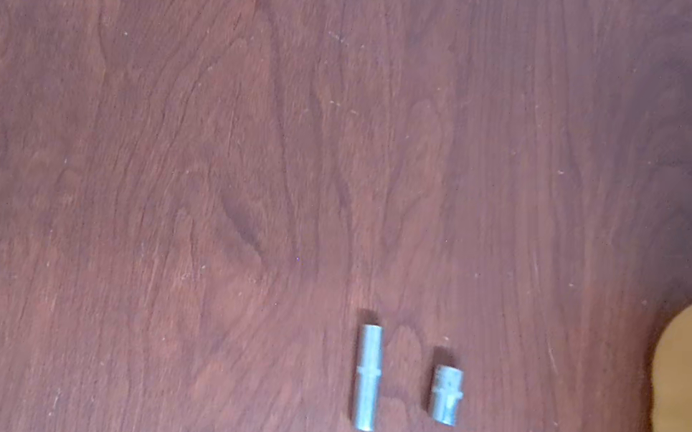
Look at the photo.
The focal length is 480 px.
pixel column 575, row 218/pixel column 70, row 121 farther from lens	pixel column 575, row 218
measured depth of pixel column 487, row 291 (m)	0.262
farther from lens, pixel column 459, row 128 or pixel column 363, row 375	pixel column 459, row 128
